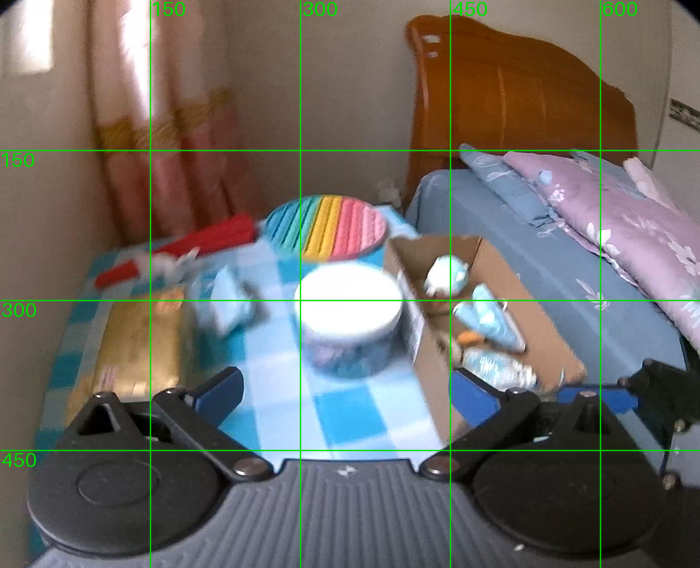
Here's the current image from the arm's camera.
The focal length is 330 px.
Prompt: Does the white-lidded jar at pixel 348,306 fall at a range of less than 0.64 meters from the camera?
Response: yes

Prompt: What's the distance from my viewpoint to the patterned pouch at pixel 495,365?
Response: 0.284 meters

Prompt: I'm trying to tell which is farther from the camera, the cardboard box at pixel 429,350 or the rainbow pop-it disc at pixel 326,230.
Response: the rainbow pop-it disc

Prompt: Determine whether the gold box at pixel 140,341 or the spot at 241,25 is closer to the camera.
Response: the gold box at pixel 140,341

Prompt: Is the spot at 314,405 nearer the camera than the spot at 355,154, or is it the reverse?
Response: the spot at 314,405

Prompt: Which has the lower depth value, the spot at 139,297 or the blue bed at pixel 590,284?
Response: the spot at 139,297

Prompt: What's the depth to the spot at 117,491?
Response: 0.043 meters

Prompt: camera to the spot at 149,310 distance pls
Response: 0.285 meters

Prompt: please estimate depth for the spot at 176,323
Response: 0.275 meters

